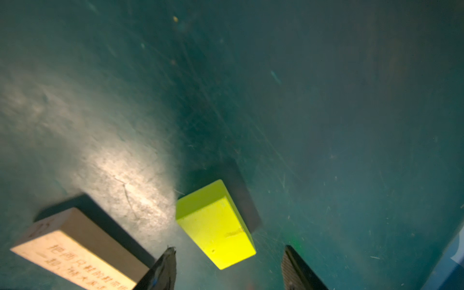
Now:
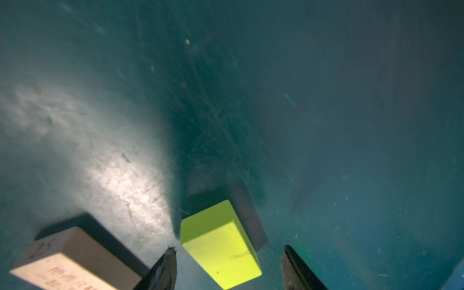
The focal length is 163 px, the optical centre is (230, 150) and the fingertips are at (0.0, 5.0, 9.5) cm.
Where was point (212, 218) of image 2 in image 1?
[206, 197]
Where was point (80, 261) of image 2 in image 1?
[78, 239]
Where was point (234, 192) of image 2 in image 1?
[226, 171]
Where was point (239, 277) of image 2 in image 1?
[234, 257]
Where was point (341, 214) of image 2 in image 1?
[331, 194]
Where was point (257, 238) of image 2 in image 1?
[251, 219]
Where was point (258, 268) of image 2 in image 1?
[252, 246]
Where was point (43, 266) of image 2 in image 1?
[43, 244]
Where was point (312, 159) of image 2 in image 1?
[300, 138]
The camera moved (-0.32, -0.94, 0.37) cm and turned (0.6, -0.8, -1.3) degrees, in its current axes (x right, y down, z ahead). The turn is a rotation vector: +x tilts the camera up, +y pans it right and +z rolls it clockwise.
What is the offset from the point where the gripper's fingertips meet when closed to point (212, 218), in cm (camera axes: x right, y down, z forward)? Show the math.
In image 1: (206, 197)
Lens distortion: small
Without the rotation = (206, 197) rotated by (-0.6, 0.8, 1.3) degrees = (207, 198)
Shift in y = 198 - 218 = -20 px
Pixels from centre = 198 - 150 = 48 px
Depth = (focal length * move down - pixels from centre * move ahead) / shift = (163 * (-0.94) - 48 * 0.37) / (-20) = (-153.22 - 17.76) / (-20) = -170.98 / (-20) = 8.5 cm
Right of the camera ~ -0.9 cm
Down from the camera ~ 3.4 cm
From the fingertips = (right, down, depth) - fingertips = (-0.9, 3.4, 8.5) - (0.0, 5.0, 9.5) = (-0.9, -1.6, -1.0) cm
Between the fingers? no
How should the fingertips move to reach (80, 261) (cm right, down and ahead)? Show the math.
In image 1: (78, 239)
Lens distortion: small
Without the rotation = (78, 239) rotated by (-0.6, 0.8, 1.3) degrees = (79, 237)
Shift in y = 237 - 261 = -24 px
Pixels from centre = 237 - 150 = 87 px
Depth = (focal length * move down - pixels from centre * move ahead) / shift = (163 * (-0.94) - 87 * 0.37) / (-24) = (-153.22 - 32.19) / (-24) = -185.41 / (-24) = 7.7 cm
Right of the camera ~ -7.2 cm
Down from the camera ~ 4.9 cm
From the fingertips = (right, down, depth) - fingertips = (-7.2, 4.9, 7.7) - (0.0, 5.0, 9.5) = (-7.2, -0.1, -1.8) cm
Between the fingers? no
